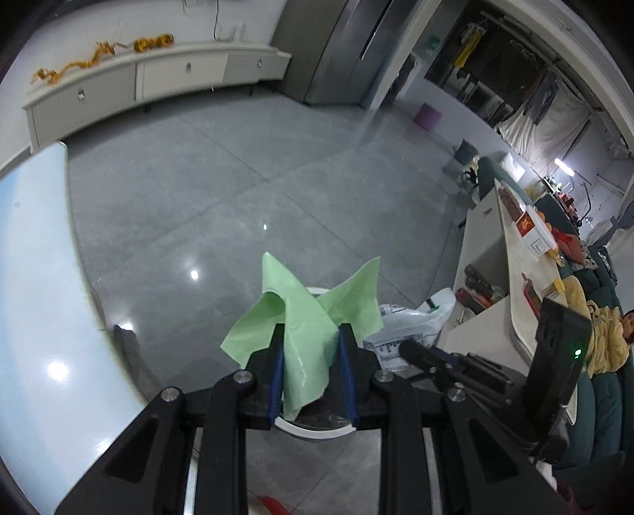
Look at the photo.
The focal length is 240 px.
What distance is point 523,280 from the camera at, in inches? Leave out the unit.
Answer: 18.1
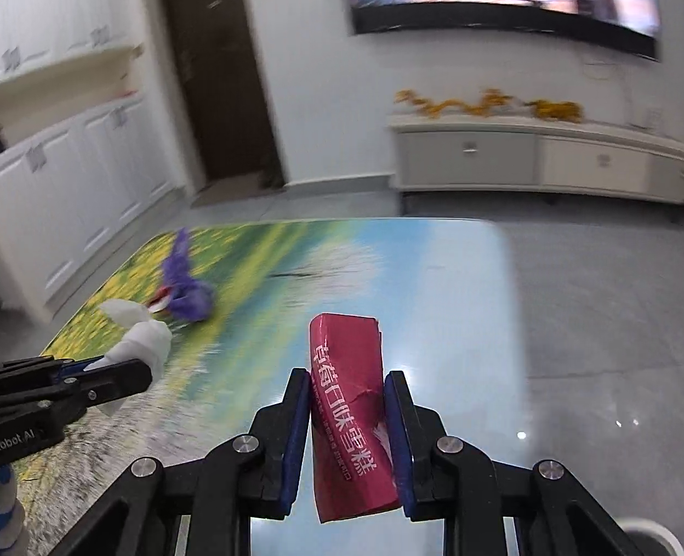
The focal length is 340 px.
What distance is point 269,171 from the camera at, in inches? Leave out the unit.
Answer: 82.8
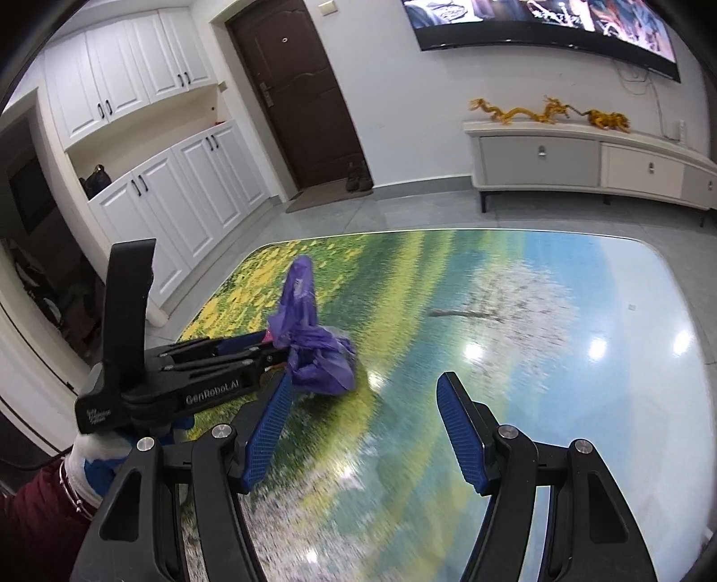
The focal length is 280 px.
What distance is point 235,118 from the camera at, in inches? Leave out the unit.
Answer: 69.6
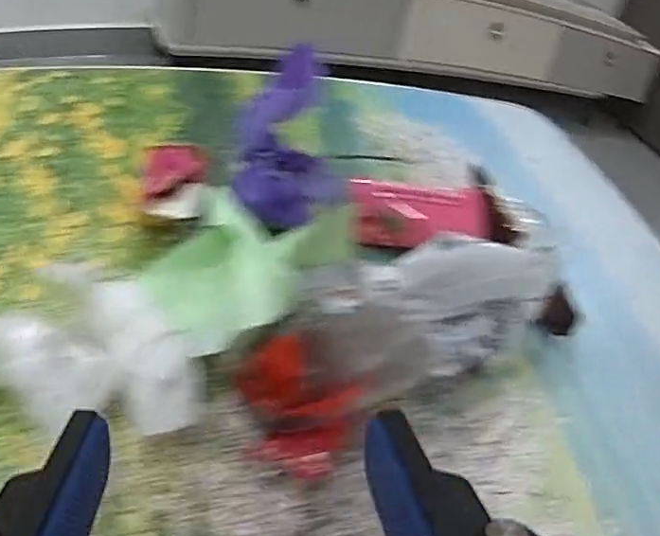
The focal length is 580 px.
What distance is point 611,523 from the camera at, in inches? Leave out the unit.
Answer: 8.1
